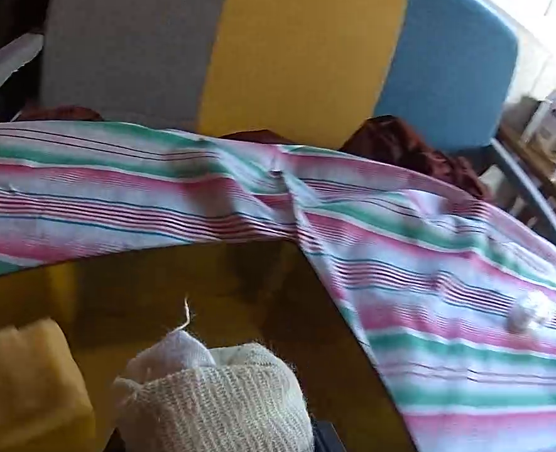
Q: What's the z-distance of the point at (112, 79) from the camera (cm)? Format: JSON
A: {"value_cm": 76.3}
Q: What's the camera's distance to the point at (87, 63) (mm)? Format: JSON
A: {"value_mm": 734}
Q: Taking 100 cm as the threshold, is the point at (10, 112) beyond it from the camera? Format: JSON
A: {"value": false}
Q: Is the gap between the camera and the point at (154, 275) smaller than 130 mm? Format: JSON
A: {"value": false}
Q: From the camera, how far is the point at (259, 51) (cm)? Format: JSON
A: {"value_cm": 78.1}
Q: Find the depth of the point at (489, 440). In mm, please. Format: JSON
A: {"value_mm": 236}
